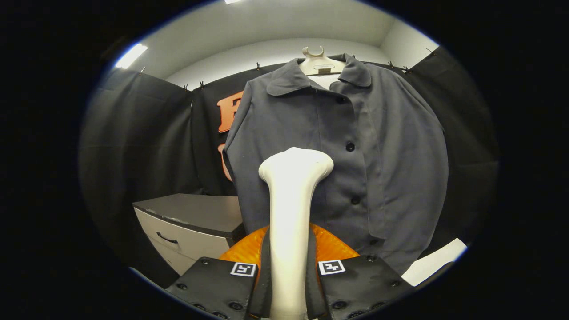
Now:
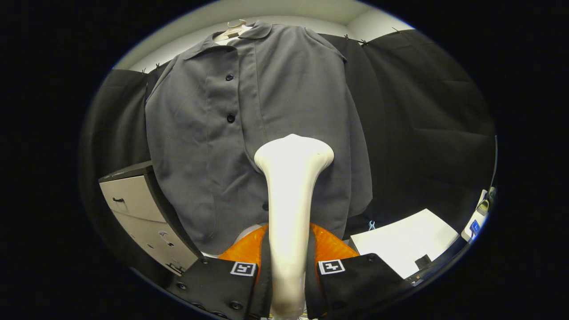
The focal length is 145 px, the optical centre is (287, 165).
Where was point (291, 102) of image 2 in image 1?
[409, 178]
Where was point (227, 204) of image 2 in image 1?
hidden
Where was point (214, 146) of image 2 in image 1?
[337, 222]
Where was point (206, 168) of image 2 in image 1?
hidden
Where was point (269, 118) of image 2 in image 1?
[391, 196]
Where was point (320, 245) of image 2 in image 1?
on the gripper
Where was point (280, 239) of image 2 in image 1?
on the gripper
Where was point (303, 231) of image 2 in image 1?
on the gripper
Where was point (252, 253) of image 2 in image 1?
on the gripper
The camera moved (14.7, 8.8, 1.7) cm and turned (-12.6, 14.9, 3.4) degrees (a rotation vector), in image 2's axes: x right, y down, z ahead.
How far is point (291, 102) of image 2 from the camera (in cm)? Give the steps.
In image 1: (409, 178)
Lens distortion: too large to triangulate
Depth by eye ≈ 21.6 cm
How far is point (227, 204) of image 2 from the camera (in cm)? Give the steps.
In image 1: hidden, so can't triangulate
Depth by eye ≈ 23.5 cm
